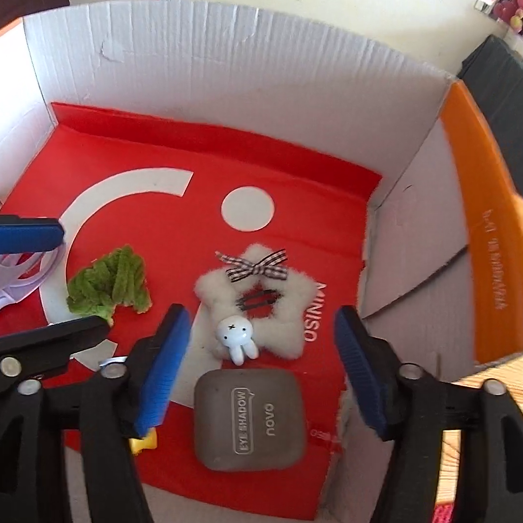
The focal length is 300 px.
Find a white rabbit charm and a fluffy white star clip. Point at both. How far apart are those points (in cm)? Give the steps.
White rabbit charm: at (235, 337), depth ≈ 12.8 cm
Fluffy white star clip: at (257, 308), depth ≈ 14.7 cm
Offset across the image ≈ 1.3 cm
Depth offset = 14.7 − 12.8 = 1.9 cm
Straight-line distance = √(offset across the image² + depth offset²) = √(1.3² + 1.9²) = 2.3 cm
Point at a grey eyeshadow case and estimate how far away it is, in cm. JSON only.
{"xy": [250, 421], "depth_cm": 10.6}
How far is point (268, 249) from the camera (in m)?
0.164
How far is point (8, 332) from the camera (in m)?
0.122
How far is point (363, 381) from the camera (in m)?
0.078
